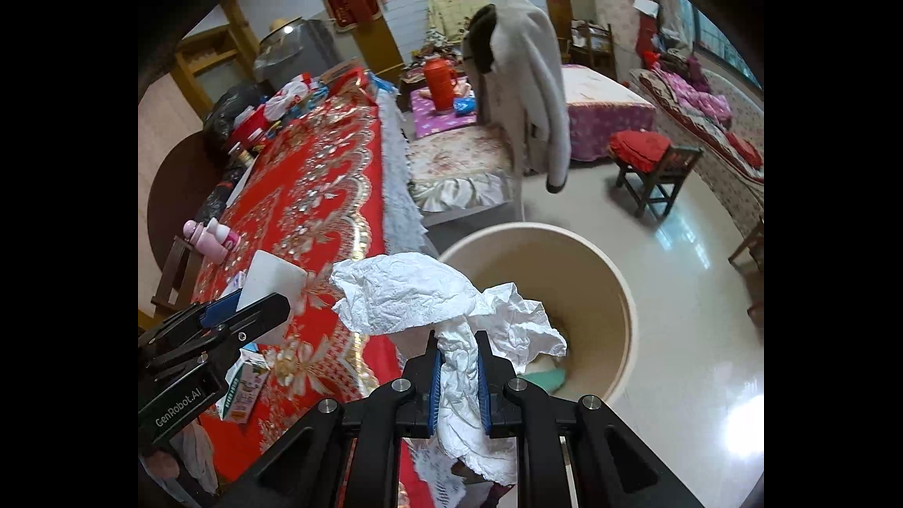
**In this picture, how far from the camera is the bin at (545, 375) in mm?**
It's about 400 millimeters away.

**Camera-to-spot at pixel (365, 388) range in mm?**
About 204 millimeters.

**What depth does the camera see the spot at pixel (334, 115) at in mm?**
It's 571 millimeters away.

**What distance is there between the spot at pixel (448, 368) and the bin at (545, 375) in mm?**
My estimate is 380 millimeters.

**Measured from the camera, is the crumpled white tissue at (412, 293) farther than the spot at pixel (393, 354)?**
Nope.

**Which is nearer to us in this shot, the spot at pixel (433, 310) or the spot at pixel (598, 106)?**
The nearer one is the spot at pixel (433, 310).

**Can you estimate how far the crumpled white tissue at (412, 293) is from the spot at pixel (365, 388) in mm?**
I get 160 millimeters.

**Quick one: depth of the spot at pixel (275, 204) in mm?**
Looks like 443 millimeters.

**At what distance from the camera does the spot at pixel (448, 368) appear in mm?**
95 millimeters from the camera.

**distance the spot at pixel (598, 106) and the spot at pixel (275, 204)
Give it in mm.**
About 1478 millimeters apart.

